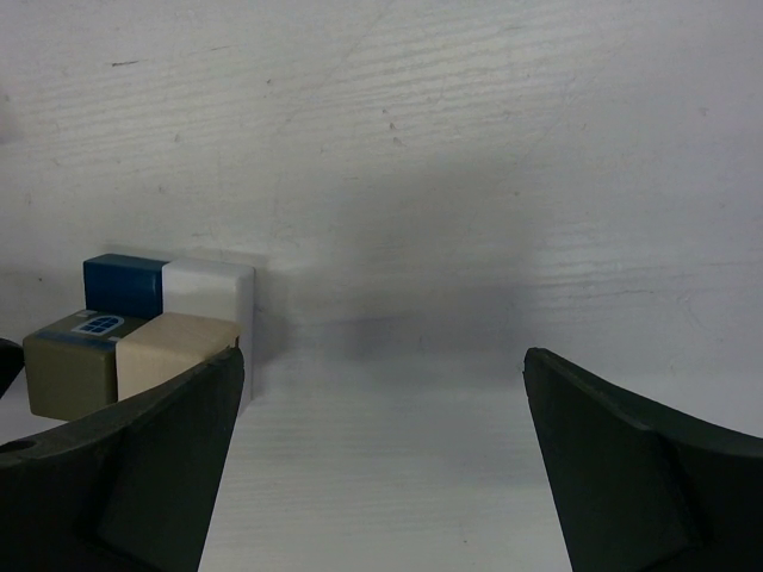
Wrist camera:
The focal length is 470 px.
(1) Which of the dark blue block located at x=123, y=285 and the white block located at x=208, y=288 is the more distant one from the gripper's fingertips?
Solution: the dark blue block
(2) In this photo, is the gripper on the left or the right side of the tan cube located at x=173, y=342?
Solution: right
